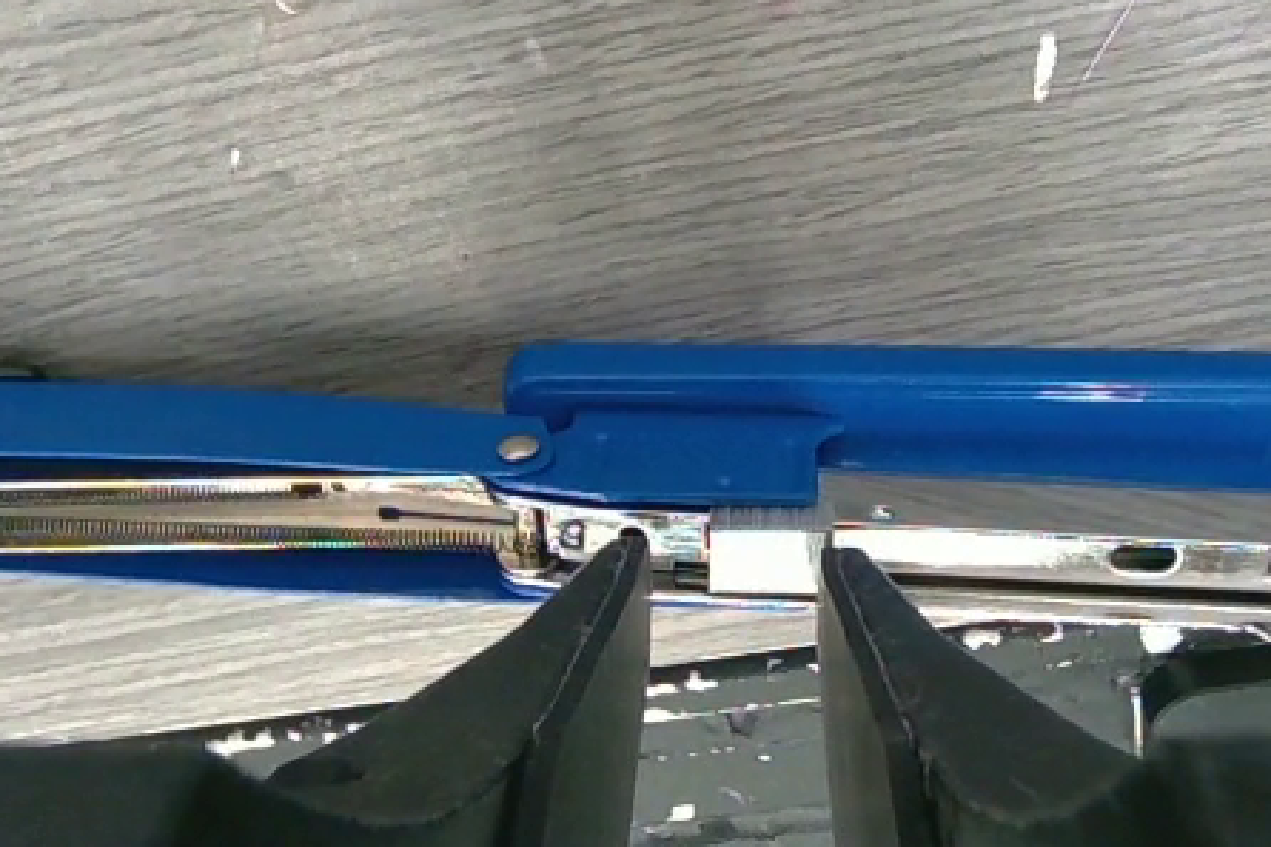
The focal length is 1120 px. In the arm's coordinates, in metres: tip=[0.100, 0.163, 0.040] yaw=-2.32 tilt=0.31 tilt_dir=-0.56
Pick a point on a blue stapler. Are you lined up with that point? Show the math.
Blue stapler: at (1007, 480)
Where the gripper would land: (733, 562)
Gap right in the picture ≈ 0.038 m
Gap up in the picture ≈ 0.003 m
Picture right, in the arm's axes = (cos(yaw), sin(yaw)) = (cos(-2.32), sin(-2.32)) = (-0.681, -0.732)
Picture up, in the arm's axes = (-sin(yaw), cos(yaw)) = (0.732, -0.681)
Move = gap right × picture right + gap up × picture up = 0.038 × (-0.681, -0.732) + 0.003 × (0.732, -0.681) = (-0.024, -0.030) m
Goal = tip + move = (0.100, 0.163) + (-0.024, -0.030) = (0.076, 0.133) m
Length of the move = √((-0.024)² + (-0.030)²) = 0.038 m
Lined up (within 0.02 m)? 0.038 ≥ 0.02, so no
